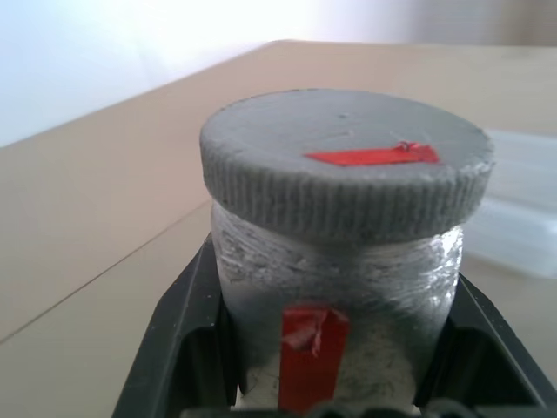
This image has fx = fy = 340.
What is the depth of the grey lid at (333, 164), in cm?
5.5
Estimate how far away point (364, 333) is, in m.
0.056
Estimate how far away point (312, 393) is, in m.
0.061
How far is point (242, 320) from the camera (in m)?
0.061
